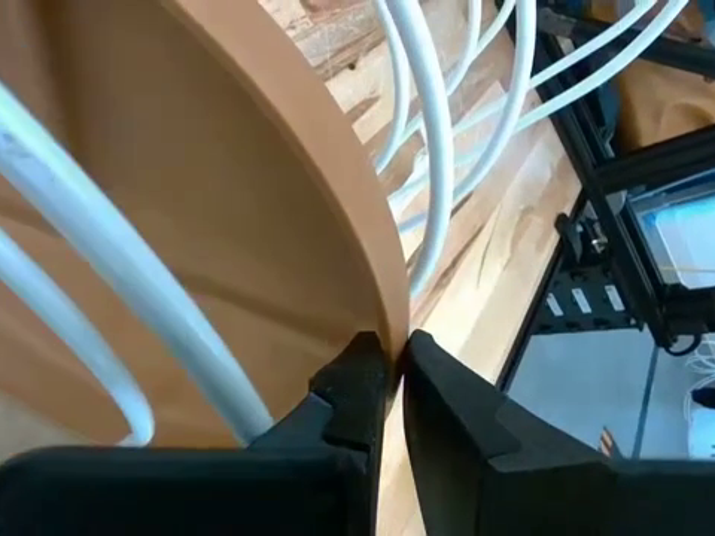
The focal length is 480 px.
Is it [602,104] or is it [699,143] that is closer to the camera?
[699,143]

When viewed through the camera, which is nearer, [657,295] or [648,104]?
[657,295]

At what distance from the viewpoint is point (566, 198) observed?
607 millimetres

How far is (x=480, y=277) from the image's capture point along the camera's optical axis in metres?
0.44

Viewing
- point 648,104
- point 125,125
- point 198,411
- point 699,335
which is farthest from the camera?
point 648,104

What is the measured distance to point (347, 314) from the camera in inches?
4.46

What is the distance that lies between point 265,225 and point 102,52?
1.92 inches

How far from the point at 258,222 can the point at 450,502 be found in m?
0.07

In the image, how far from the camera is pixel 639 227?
0.67 m

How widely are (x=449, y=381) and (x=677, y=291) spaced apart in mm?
715

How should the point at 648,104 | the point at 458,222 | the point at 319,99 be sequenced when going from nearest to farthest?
the point at 319,99, the point at 458,222, the point at 648,104

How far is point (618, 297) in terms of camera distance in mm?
671

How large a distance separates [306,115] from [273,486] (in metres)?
0.06

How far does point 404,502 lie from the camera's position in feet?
1.08

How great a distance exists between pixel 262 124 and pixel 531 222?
483 mm

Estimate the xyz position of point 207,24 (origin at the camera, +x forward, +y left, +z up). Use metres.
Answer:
(0.065, 0.021, 0.034)

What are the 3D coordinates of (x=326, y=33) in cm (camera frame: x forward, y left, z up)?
(35.5, 2.3, 17.3)

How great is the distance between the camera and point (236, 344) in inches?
5.13

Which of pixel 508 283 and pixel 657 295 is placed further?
pixel 657 295

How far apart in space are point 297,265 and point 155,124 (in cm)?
4.4

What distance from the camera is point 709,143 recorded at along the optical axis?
0.54 metres

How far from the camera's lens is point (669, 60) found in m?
0.48

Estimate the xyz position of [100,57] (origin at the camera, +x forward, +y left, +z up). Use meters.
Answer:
(0.097, 0.054, 0.044)
